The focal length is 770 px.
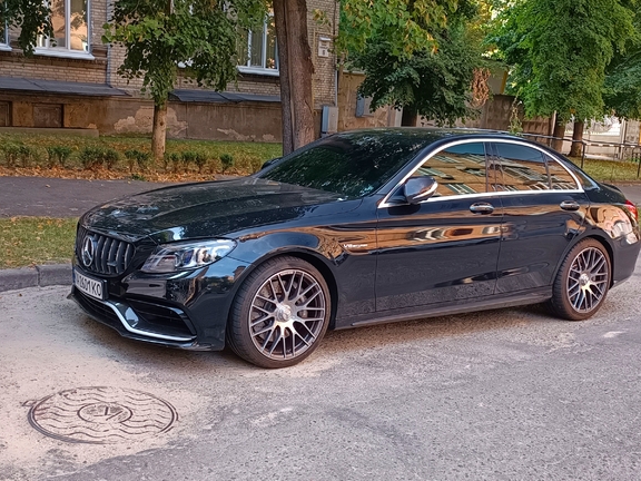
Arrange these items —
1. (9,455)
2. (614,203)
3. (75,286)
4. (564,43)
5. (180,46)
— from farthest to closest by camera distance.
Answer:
(564,43), (180,46), (614,203), (75,286), (9,455)

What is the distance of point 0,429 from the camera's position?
4045 millimetres

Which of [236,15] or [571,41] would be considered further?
[571,41]

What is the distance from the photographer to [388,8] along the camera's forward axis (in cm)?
1060

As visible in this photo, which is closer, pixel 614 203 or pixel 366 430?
pixel 366 430

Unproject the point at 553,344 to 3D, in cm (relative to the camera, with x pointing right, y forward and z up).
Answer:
(191, 631, -85)

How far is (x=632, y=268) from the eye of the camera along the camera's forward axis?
755 centimetres

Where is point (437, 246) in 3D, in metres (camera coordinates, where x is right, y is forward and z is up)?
(0.90, 5.90, -0.05)

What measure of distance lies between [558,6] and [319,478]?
19.8m

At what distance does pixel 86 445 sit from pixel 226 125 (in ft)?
67.8

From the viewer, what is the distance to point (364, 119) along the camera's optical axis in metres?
27.7

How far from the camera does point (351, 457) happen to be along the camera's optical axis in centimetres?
398

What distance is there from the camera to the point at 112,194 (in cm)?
1189

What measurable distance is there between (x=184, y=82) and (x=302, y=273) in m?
19.1

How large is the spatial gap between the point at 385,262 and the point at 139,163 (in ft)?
31.6

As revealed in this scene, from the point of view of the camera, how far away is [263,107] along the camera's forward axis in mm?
24635

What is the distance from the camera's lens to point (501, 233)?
6.30 meters

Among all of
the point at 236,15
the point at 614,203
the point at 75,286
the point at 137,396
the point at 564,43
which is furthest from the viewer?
the point at 564,43

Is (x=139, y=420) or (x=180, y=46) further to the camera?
(x=180, y=46)

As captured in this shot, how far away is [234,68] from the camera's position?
15.2m

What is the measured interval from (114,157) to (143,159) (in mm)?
555

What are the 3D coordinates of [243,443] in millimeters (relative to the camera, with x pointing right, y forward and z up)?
(-405, 4064, -1064)

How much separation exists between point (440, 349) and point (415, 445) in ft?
6.21
